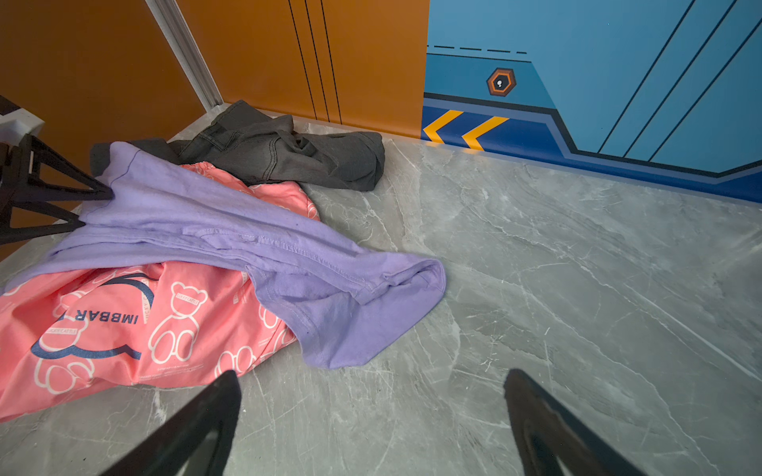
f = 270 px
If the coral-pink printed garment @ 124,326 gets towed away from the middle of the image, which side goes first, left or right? left
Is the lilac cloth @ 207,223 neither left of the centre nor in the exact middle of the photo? no
